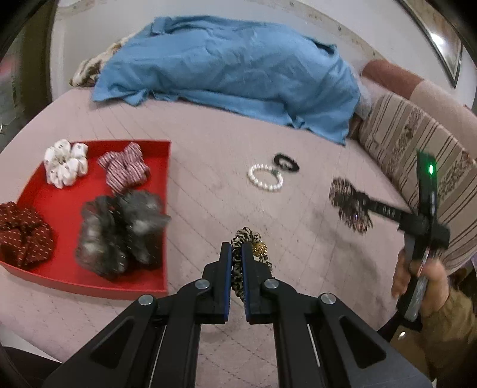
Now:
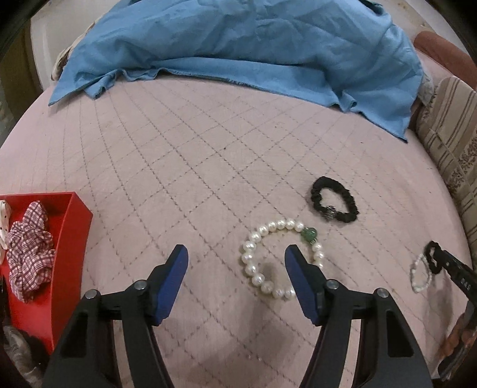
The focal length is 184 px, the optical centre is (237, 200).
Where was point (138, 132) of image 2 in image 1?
[182, 128]
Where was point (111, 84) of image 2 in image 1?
[143, 99]
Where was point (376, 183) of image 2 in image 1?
[313, 161]
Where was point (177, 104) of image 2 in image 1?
[199, 118]
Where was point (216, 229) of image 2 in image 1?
[234, 165]
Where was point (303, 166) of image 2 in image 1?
[270, 150]
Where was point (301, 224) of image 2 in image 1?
[271, 168]
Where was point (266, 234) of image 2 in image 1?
[255, 169]
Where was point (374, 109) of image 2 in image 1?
[319, 125]
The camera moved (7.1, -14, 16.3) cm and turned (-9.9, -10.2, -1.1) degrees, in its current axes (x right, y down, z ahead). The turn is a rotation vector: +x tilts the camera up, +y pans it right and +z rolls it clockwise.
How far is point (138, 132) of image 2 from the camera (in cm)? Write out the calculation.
In image 1: (182, 128)
Lens distortion: too large to triangulate
Depth ≈ 19.4 cm
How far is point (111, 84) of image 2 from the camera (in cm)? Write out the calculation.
In image 1: (143, 99)
Lens distortion: too large to triangulate
Depth ≈ 26.3 cm
